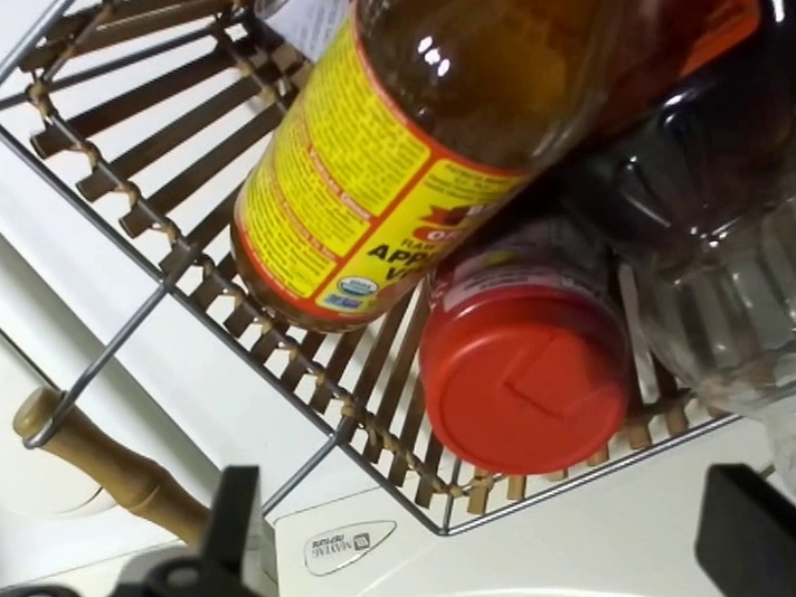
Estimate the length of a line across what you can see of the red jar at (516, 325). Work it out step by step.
True size ~ 7.5 cm
Edge pixels: (498, 238), (549, 473)
Apparent size = sqrt((549 - 498)**2 + (473 - 238)**2) = 240 px
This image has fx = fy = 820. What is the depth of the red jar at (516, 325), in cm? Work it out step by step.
Depth = focal length * true size / apparent size = 820 * 7.5 / 240 = 25.6 cm
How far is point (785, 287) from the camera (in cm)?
26.0
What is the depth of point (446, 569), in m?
0.46
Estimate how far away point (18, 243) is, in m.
0.42
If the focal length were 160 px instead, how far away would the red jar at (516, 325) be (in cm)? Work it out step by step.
Depth = focal length * true size / apparent size = 160 * 7.5 / 240 = 5.0 cm
